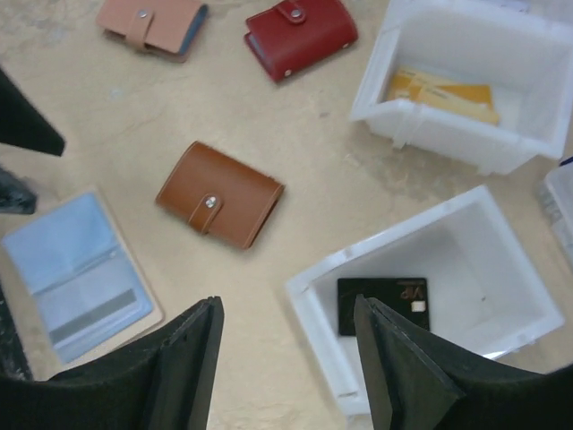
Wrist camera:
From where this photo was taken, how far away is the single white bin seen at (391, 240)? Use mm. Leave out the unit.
300

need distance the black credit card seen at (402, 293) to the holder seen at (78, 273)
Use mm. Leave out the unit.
311

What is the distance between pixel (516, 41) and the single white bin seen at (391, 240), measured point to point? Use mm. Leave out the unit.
231

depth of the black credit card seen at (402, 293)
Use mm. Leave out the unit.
361

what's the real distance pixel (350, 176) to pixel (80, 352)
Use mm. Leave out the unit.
308

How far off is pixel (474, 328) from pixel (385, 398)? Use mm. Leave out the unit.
303

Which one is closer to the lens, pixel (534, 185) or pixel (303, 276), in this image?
pixel (303, 276)

